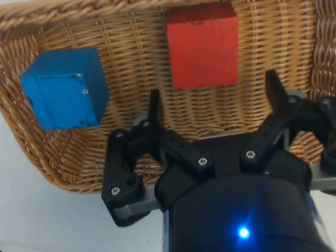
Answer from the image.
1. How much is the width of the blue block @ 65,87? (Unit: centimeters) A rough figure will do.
7 centimeters
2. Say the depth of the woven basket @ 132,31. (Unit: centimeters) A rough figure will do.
27 centimeters
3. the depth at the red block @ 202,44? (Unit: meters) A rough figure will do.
0.23 meters
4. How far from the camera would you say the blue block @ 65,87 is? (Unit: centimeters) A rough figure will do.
24 centimeters
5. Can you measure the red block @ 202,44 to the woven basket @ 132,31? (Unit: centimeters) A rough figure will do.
8 centimeters
